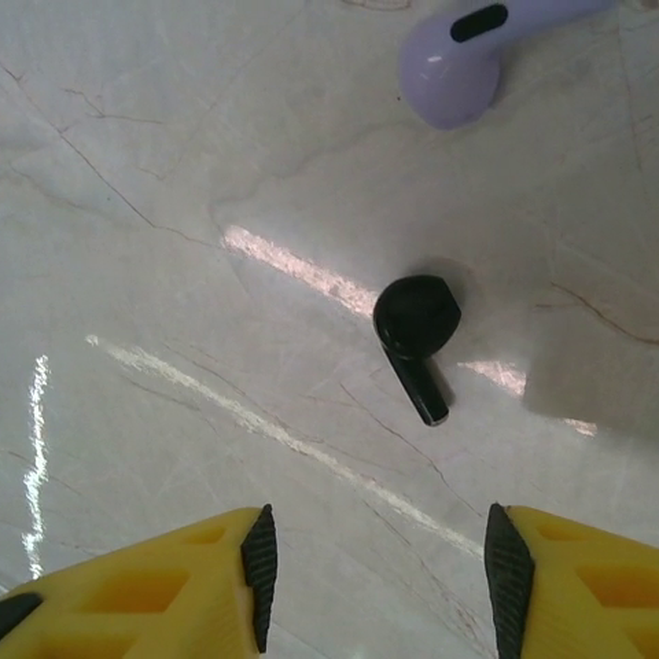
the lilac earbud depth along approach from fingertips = 1.8cm
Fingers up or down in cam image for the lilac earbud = Up
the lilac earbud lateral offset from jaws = 1.0cm to the right
